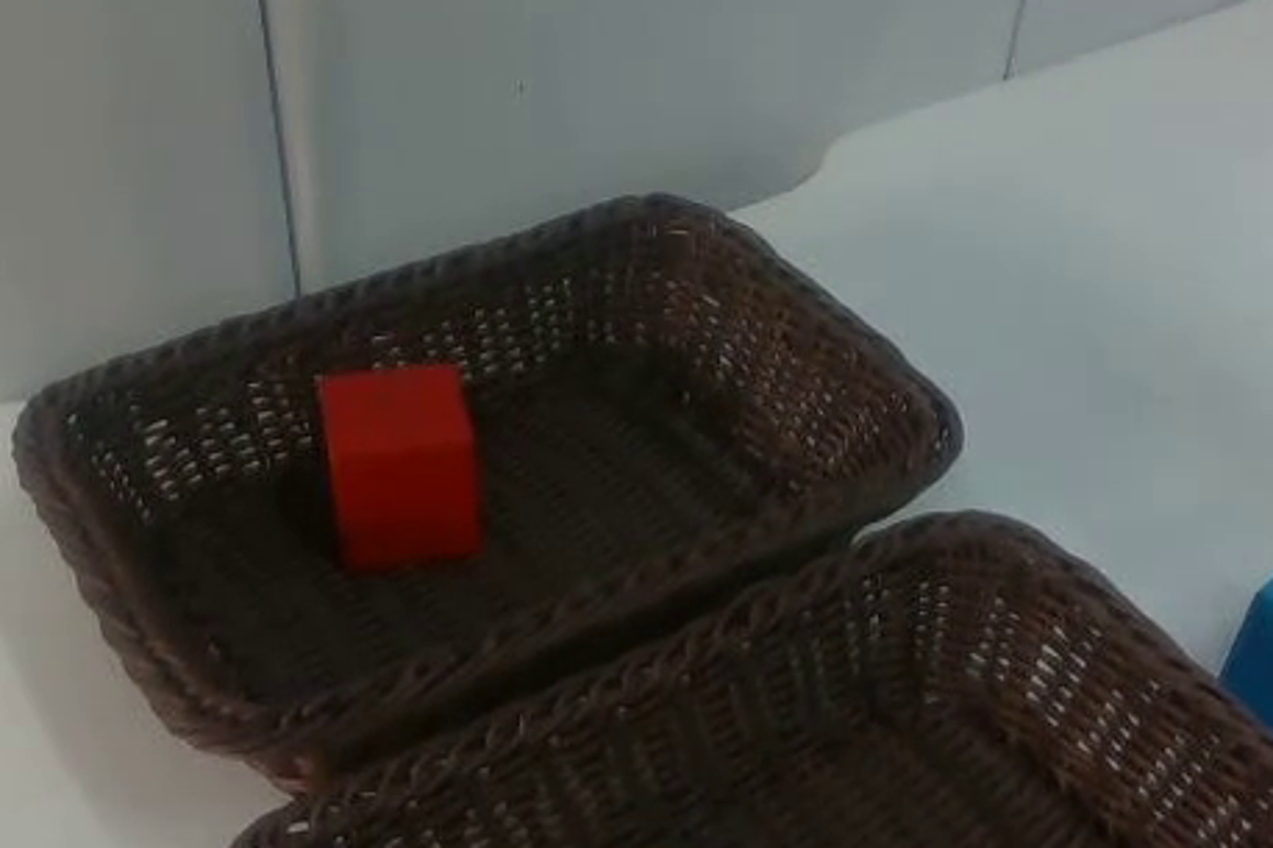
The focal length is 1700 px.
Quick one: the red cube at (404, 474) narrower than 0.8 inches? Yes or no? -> No.
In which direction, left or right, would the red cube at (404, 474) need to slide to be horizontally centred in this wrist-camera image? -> Right.
